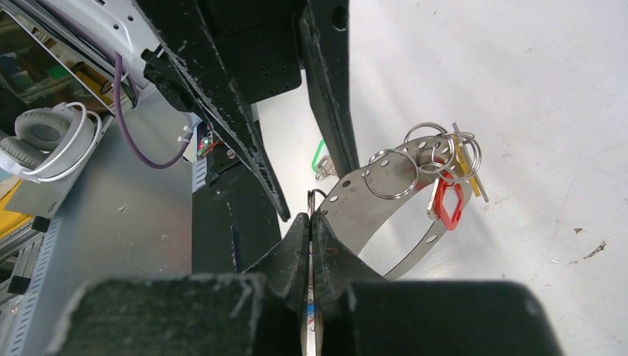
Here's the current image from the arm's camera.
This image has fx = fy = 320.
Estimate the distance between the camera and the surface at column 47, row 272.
Somewhere near 543 millimeters.
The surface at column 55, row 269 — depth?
About 535 millimeters from the camera.
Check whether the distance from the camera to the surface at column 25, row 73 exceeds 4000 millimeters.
no
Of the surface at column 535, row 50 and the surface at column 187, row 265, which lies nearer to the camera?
The surface at column 535, row 50 is nearer the lens.
